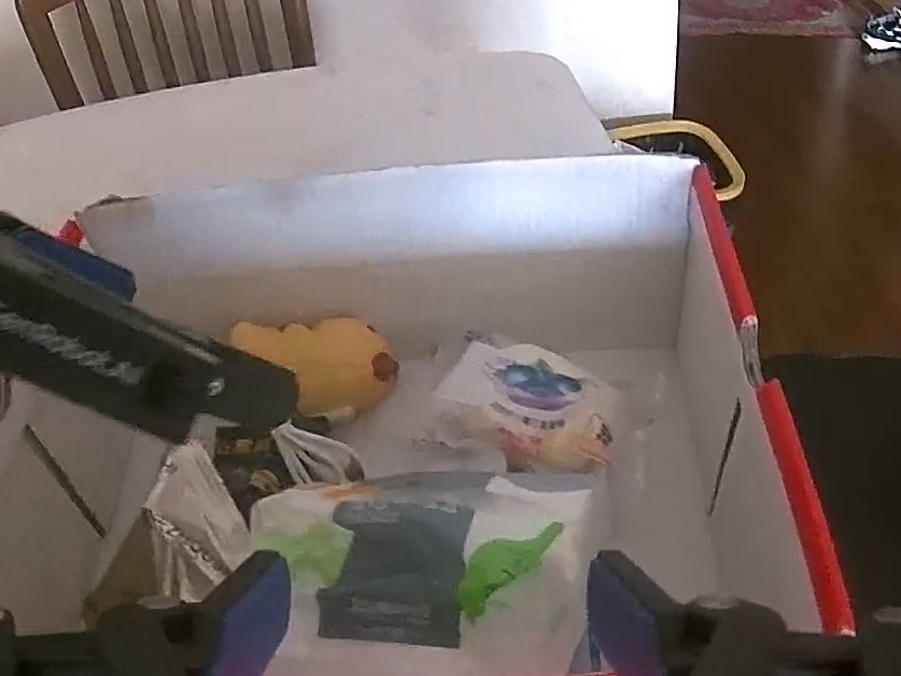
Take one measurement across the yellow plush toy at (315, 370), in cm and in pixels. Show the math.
Actual size: about 3.9 cm
Edges: (313, 326), (317, 415)
Size in pixels = sqrt((317 - 313)^2 + (415 - 326)^2) = 89 px
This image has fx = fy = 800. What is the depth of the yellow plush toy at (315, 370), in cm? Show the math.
Distance = focal length * actual size / size in pixels = 800 * 3.9 / 89 = 35.1 cm
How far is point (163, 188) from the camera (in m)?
0.536
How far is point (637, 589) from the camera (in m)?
0.106
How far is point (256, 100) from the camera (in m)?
0.608
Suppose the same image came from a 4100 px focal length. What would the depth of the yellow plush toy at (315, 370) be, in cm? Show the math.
Distance = focal length * actual size / size in pixels = 4100 * 3.9 / 89 = 179.7 cm
